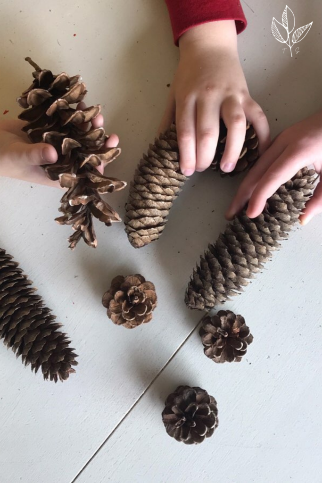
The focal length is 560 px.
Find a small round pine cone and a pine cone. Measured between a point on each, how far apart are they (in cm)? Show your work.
Small round pine cone: at (190, 415), depth: about 41.4 cm
Pine cone: at (72, 150), depth: about 36.5 cm
Difference across the image: about 20.3 cm
Depth difference = 41.4 - 36.5 = 4.9 cm
Straight-line distance = sqrt(difference across the image^2 + depth difference^2) = sqrt(20.3^2 + 4.9^2) = 20.9 cm
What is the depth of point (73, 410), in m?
0.428
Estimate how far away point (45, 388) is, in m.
0.429
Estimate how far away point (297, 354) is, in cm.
43.1
